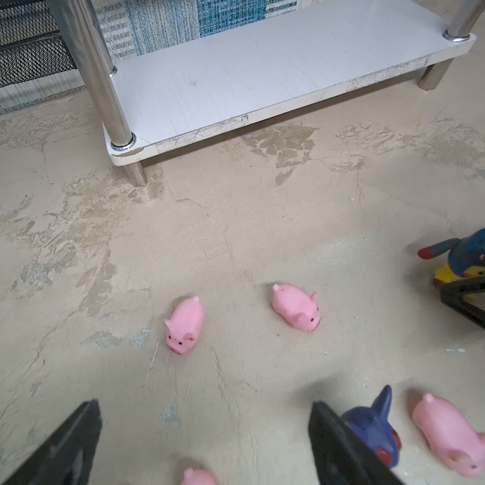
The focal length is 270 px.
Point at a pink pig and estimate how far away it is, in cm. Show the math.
Position in the image: (460, 447)
Endpoints: (436, 454), (465, 419)
Apparent size = √((465 − 436)² + (454 − 419)²) = 45 px
Actual size ≈ 3.1 cm
Depth = focal length × actual size / apparent size = 270 × 3.1 / 45 = 18.6 cm
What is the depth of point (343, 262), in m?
0.287
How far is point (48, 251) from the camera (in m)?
0.334
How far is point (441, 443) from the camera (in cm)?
19.2
